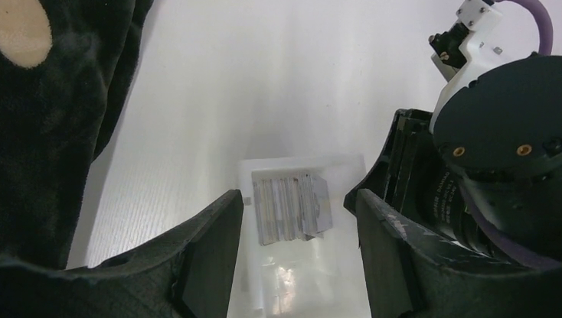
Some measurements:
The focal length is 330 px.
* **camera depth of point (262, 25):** 397 mm
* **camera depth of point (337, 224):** 368 mm
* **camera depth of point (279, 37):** 400 mm
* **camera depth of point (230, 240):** 128 mm
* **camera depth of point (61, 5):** 225 mm
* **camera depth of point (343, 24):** 426 mm
